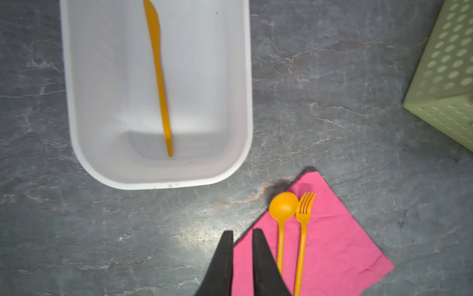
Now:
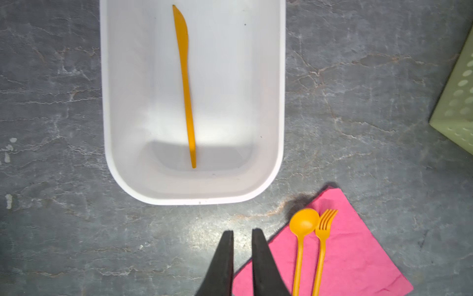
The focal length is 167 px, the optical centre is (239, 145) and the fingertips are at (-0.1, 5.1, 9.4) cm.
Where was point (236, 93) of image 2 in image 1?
[208, 83]
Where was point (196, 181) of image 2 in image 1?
[173, 168]
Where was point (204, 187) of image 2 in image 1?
[180, 172]
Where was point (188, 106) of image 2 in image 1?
[163, 97]
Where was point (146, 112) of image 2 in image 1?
[120, 104]
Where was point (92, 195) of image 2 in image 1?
[67, 189]
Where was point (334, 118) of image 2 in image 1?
[309, 103]
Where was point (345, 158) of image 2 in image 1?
[322, 142]
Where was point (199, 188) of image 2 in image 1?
[175, 173]
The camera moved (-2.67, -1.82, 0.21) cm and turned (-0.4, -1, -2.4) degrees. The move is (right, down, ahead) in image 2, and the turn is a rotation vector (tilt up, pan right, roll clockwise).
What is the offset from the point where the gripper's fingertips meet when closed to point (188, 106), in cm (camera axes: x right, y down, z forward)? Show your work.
Match in image 1: (163, 97)
Lens distortion: small
With the camera's turn undone = (163, 97) rotated by (0.4, 1, 2.4) degrees = (168, 93)
Disparity in x = 168 − 188 = -20 px
Pixels from centre = 168 − 239 = -71 px
Depth = (focal length × move right − pixels from centre × move ahead) / disparity = (167 × (-2.67) − (-71) × 0.21) / (-20) = (-445.89 − (-14.91)) / (-20) = -430.98 / (-20) = 21.5 cm
Right of the camera ≈ -6.6 cm
Down from the camera ≈ -4.8 cm
From the fingertips = (right, down, depth) − fingertips = (-6.6, -4.8, 21.5) − (-0.1, 5.1, 9.4) = (-6.5, -9.9, 12.1) cm
If I closed now, would that point be between the fingertips? no
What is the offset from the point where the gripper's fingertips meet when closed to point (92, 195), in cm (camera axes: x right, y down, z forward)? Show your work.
Match in image 1: (67, 189)
Lens distortion: small
With the camera's turn undone = (67, 189) rotated by (0.4, 1, 2.4) degrees = (72, 180)
Disparity in x = 72 − 92 = -20 px
Pixels from centre = 72 − 239 = -167 px
Depth = (focal length × move right − pixels from centre × move ahead) / disparity = (167 × (-2.67) − (-167) × 0.21) / (-20) = (-445.89 − (-35.07)) / (-20) = -410.82 / (-20) = 20.5 cm
Right of the camera ≈ -18.2 cm
Down from the camera ≈ 5.8 cm
From the fingertips = (right, down, depth) − fingertips = (-18.2, 5.8, 20.5) − (-0.1, 5.1, 9.4) = (-18.1, 0.7, 11.1) cm
If I closed now, would that point be between the fingertips? no
